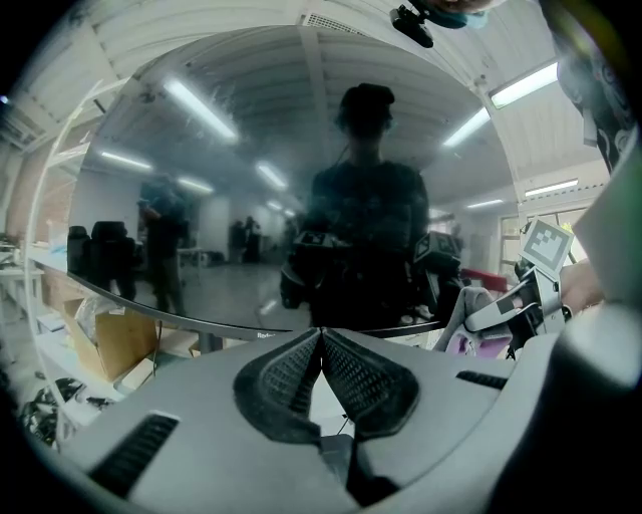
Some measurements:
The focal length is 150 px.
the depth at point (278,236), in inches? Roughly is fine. 6 inches
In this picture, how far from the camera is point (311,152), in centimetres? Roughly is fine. 15 centimetres
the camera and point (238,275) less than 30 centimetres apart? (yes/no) yes
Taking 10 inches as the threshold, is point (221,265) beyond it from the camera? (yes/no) no
